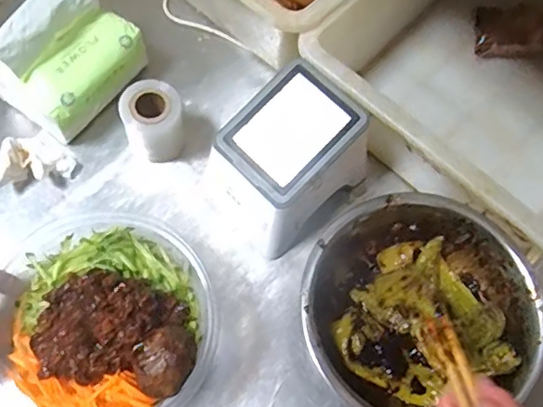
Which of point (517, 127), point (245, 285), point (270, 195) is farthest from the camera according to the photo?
point (517, 127)

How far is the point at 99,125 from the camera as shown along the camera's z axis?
1.779 feet

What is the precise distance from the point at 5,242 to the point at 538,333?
17.68 inches

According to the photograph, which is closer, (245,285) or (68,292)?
(68,292)

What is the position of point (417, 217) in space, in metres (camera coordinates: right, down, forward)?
(0.123, 0.012, 0.483)

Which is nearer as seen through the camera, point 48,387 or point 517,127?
point 48,387

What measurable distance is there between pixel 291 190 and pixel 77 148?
217 millimetres

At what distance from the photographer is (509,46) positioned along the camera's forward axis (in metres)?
0.598

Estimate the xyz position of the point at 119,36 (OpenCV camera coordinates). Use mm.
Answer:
(-137, -150, 516)

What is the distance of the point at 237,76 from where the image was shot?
57.4cm

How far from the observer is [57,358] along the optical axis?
1.286 ft

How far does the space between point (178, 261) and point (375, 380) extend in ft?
0.592

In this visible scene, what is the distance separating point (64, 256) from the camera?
427mm

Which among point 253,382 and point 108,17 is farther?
point 108,17

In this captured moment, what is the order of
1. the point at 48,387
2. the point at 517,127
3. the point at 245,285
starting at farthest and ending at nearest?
the point at 517,127, the point at 245,285, the point at 48,387

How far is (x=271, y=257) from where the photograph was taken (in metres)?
0.501

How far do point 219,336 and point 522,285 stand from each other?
9.75 inches

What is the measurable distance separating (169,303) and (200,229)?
101 mm

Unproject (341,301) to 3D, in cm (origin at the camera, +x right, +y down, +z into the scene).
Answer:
(6.0, 8.4, 49.0)

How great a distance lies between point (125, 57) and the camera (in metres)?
0.519

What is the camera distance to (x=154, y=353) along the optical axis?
39.2 centimetres

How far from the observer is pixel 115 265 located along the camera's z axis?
0.426 meters

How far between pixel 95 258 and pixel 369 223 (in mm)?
219
